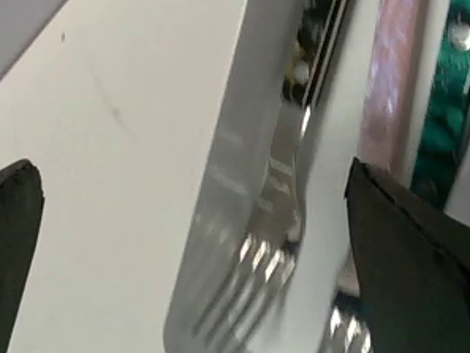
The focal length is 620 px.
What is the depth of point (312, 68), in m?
0.208
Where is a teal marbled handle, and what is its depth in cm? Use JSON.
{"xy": [467, 21], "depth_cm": 17.3}
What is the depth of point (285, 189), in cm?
22.8
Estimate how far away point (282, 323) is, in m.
0.236
